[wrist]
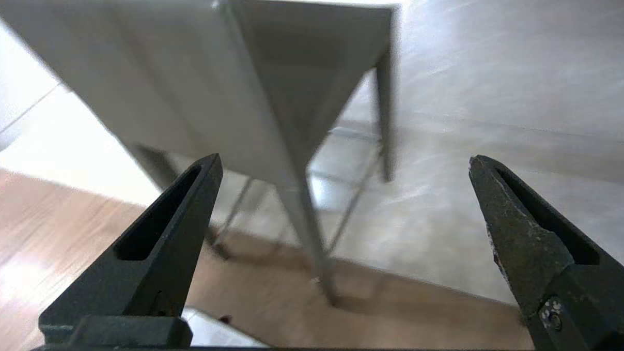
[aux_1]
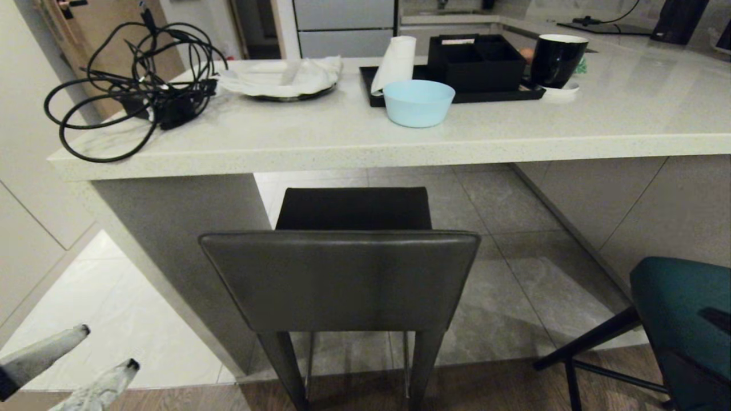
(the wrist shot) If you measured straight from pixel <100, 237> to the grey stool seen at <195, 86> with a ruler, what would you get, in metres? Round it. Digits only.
1.0
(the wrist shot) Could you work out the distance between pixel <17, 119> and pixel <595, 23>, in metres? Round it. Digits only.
2.5
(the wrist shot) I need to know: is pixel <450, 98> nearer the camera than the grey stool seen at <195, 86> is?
No
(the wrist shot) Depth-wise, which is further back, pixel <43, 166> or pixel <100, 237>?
pixel <43, 166>
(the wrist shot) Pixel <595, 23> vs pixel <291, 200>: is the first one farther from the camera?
Yes
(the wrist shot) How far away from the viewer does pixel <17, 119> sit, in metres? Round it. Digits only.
1.5
